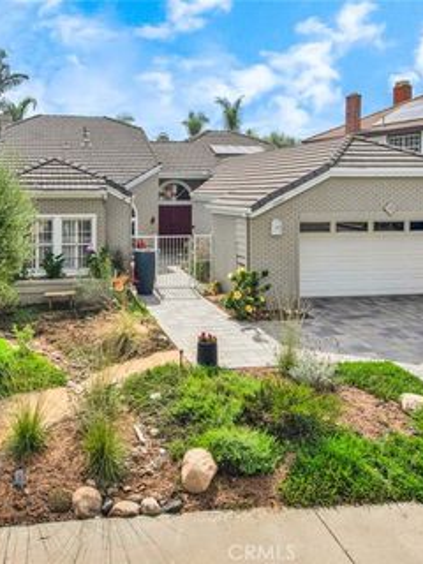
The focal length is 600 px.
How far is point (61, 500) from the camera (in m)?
6.039
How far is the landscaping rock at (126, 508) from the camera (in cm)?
598.0
